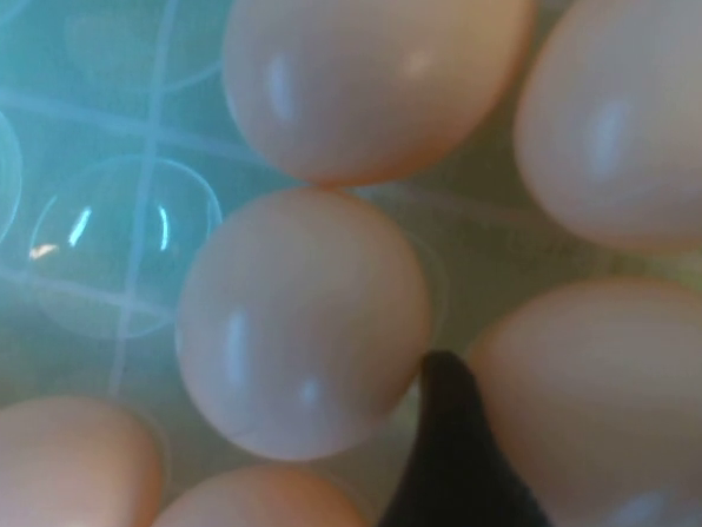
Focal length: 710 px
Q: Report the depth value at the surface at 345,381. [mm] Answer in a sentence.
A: From where the picture was taken, the surface at 345,381 is about 112 millimetres away.
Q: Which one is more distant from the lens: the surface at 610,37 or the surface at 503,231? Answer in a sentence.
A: In terms of distance to the camera, between the surface at 610,37 and the surface at 503,231 the larger belongs to the surface at 503,231.
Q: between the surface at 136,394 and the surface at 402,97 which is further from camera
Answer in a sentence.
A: Of the surface at 136,394 and the surface at 402,97, the one sitting further away is the surface at 136,394.
